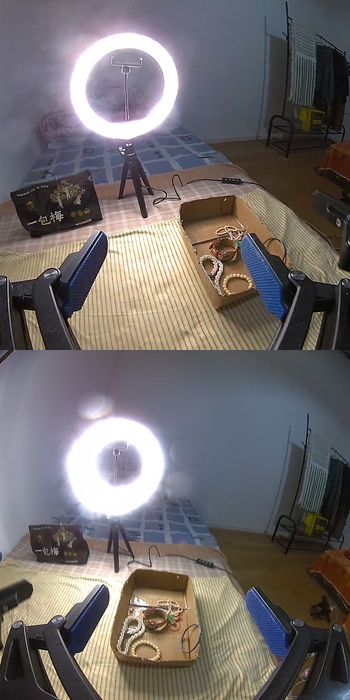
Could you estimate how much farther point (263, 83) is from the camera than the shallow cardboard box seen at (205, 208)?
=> ~1438 mm
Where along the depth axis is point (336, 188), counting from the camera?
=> ~1258 mm
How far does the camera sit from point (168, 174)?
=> ~750 mm
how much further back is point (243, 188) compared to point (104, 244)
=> ~541 mm
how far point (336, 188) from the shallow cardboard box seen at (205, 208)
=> ~1507 mm
